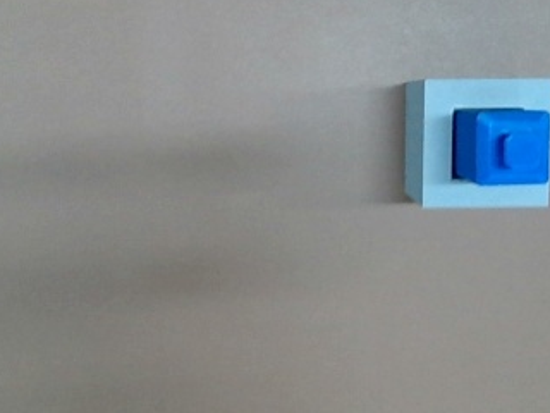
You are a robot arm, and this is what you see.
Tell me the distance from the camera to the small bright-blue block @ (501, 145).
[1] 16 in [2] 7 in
1
